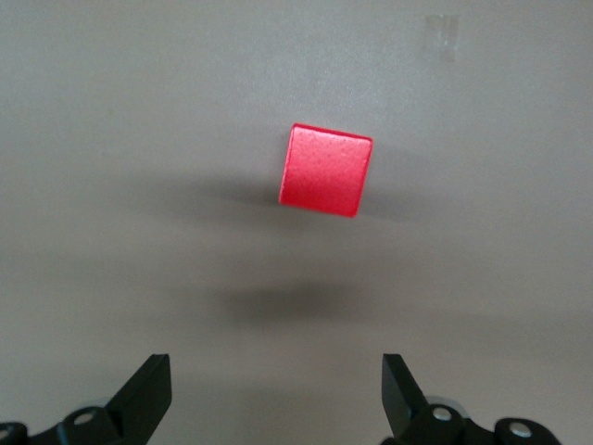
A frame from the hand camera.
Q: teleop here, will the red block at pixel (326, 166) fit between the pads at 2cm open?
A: no
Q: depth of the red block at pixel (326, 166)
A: 215mm
